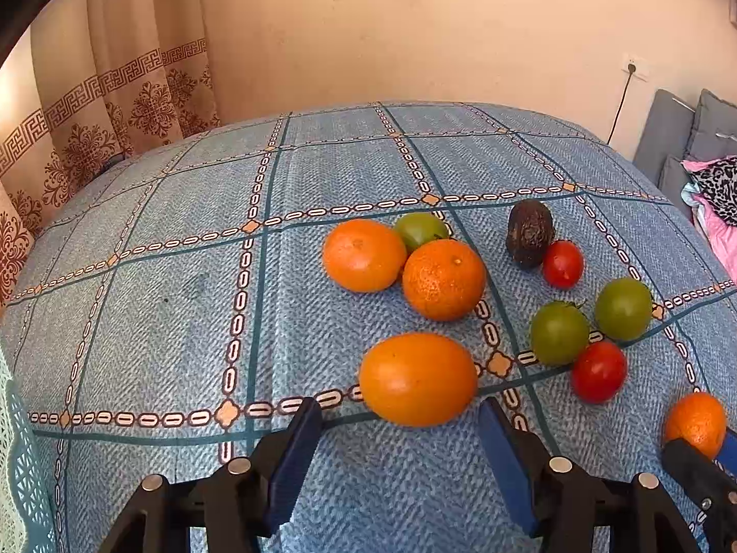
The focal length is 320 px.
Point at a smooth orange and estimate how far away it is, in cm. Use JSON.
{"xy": [417, 378], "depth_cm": 10.7}
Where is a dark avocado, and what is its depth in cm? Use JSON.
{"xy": [528, 232], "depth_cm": 15.6}
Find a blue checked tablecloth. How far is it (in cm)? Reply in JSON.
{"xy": [169, 305], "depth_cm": 15.4}
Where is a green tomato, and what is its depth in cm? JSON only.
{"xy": [420, 228], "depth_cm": 16.3}
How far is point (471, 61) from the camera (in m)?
0.746
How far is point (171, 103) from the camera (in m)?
0.430
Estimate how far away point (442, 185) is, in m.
0.225
